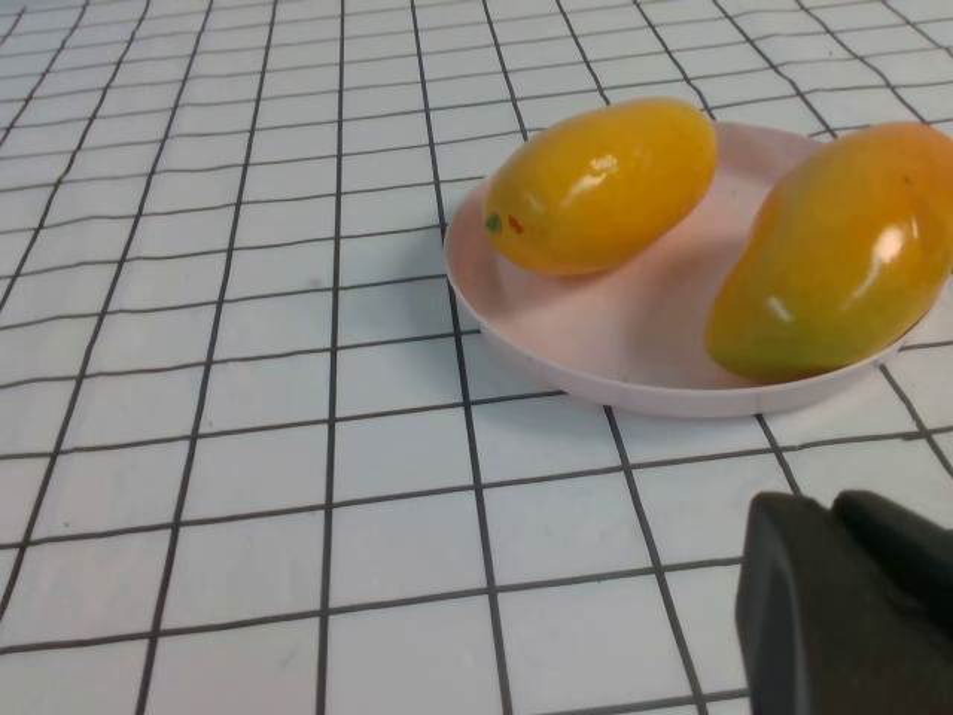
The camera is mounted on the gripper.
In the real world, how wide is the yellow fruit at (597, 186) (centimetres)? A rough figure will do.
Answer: 5 cm
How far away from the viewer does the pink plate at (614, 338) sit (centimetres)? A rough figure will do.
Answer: Depth: 34 cm.
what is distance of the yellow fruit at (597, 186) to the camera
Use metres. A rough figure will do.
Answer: Close to 0.32 m.
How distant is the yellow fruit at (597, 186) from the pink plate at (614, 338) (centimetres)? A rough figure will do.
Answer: Straight line: 6 cm.
